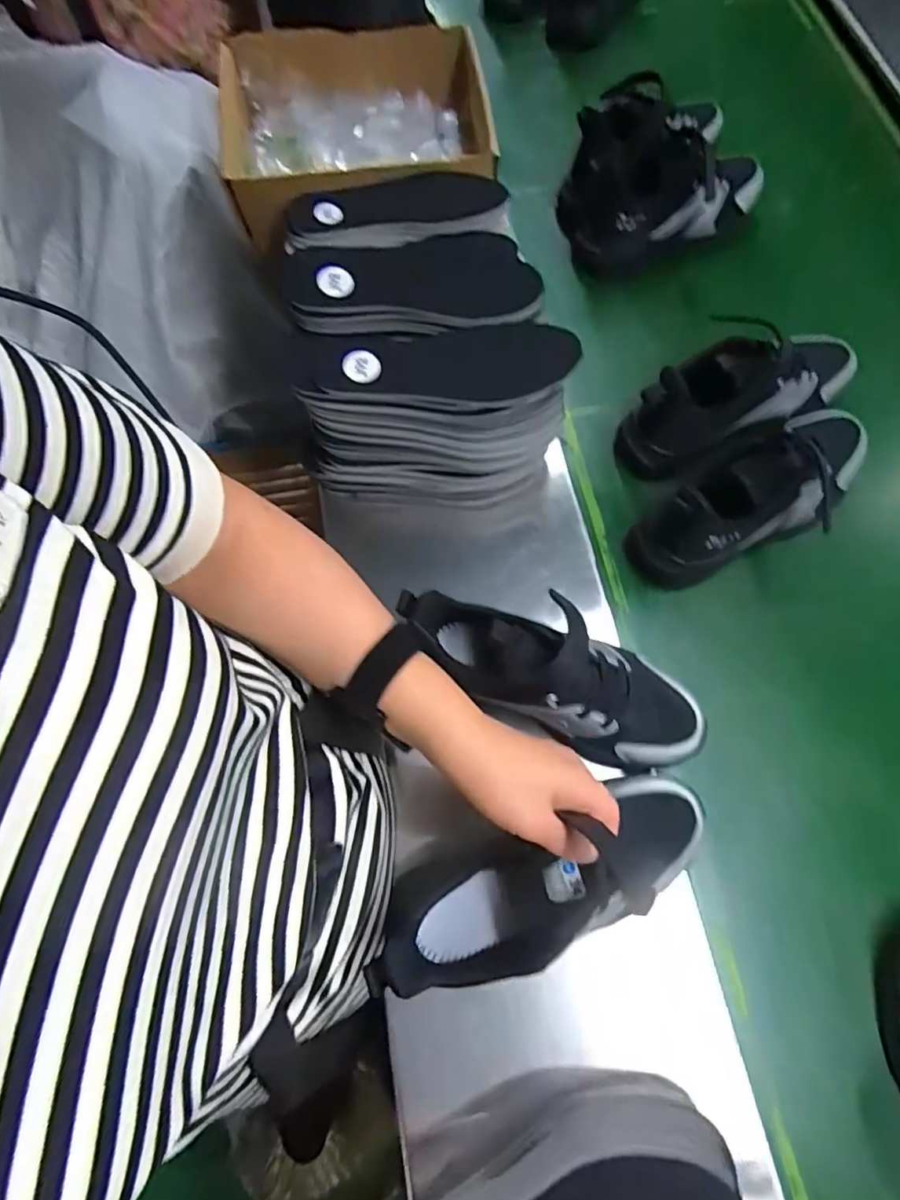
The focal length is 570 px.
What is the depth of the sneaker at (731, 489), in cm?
52.0
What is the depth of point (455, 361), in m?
0.44
